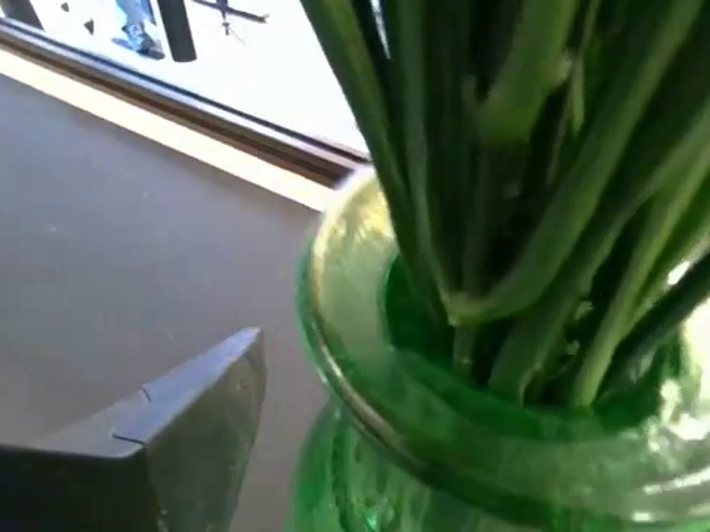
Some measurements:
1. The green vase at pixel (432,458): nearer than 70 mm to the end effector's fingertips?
Yes.
